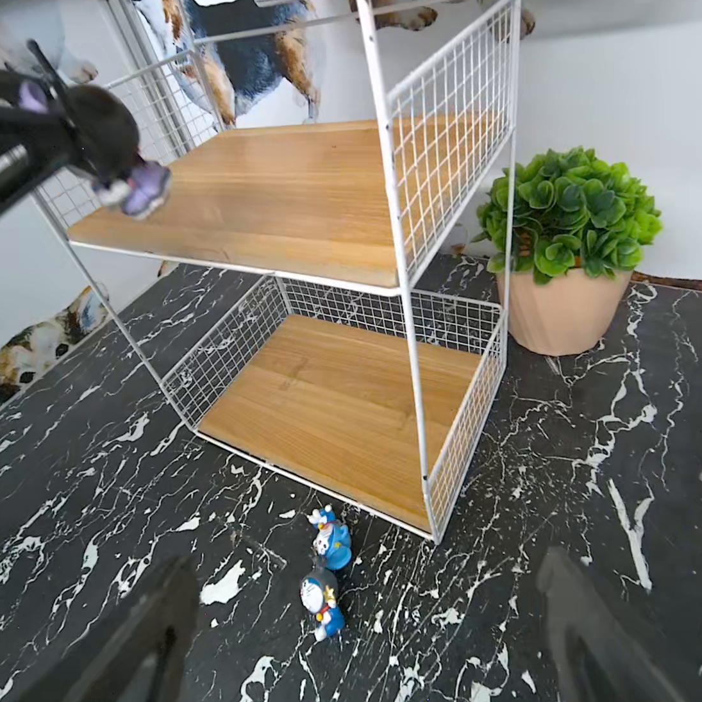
To centre the potted plant in view, should the wrist camera pan left or right?

right

With sorted(objs, key=lambda o: -o.x), would the potted plant appear before or after a detection at the image's centre column?

before

